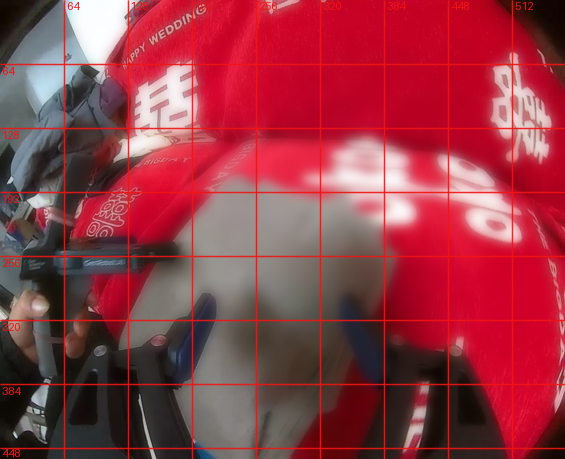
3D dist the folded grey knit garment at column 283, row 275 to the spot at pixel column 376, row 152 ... 29.8 cm
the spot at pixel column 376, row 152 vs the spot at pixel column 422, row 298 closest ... the spot at pixel column 422, row 298
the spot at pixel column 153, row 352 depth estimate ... 6.5 cm
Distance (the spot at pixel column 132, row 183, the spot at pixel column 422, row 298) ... 64.8 cm
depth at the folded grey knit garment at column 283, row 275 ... 16.5 cm
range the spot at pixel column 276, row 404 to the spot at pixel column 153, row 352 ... 9.3 cm
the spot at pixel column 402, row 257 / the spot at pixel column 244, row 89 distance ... 42.2 cm
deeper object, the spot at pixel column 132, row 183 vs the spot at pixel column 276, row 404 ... the spot at pixel column 132, row 183
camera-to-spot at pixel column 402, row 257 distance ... 19.2 cm
